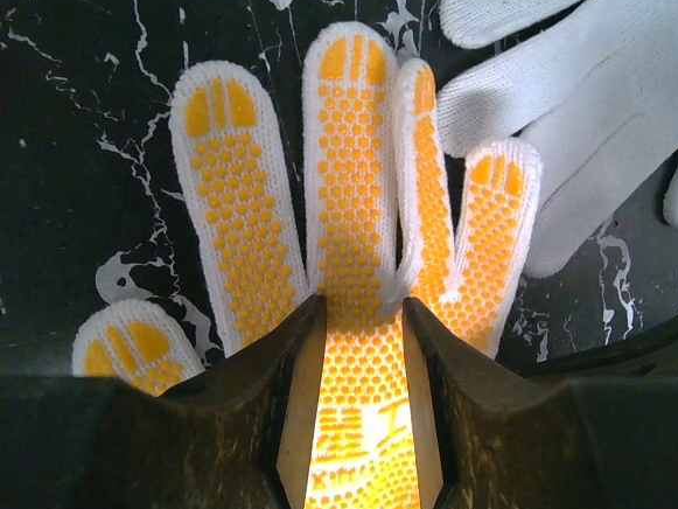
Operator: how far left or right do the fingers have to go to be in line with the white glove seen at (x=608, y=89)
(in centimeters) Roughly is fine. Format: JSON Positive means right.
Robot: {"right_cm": 9}
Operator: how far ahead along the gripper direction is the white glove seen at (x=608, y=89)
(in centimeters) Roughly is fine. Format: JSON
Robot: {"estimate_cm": 7}
